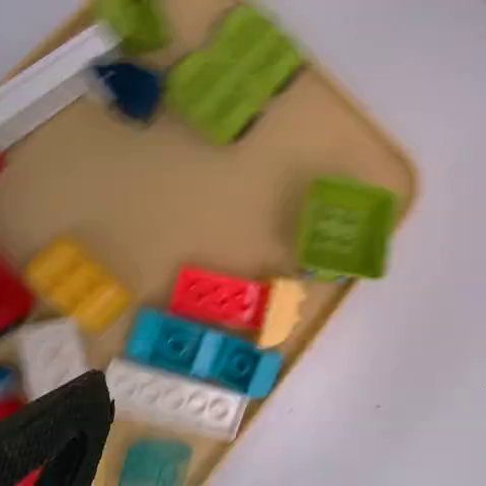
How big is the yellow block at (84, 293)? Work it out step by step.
True size ≈ 6.2 cm
Edge pixels: (40, 253), (113, 319)
Size in the image = √((113 − 40)² + (319 − 253)²) = 98 px
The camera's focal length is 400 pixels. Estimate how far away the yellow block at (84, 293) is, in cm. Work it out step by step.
Distance from the camera = focal length × true size / size in the image = 400 × 6.2 / 98 = 25.3 cm
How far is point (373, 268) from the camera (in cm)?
27.8
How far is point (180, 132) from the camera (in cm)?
28.5
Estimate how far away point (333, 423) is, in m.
0.314
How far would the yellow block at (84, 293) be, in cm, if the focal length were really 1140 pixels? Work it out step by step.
Distance from the camera = focal length × true size / size in the image = 1140 × 6.2 / 98 = 72.1 cm
